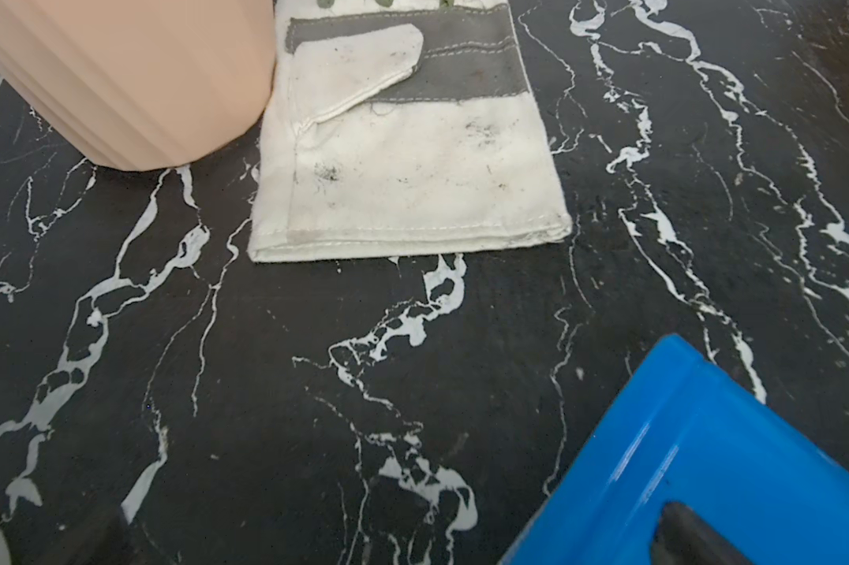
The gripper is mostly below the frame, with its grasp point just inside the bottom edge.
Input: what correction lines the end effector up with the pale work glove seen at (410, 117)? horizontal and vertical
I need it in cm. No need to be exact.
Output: 1 to the right, 2 up
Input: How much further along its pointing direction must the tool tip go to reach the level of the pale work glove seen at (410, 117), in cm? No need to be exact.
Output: 19
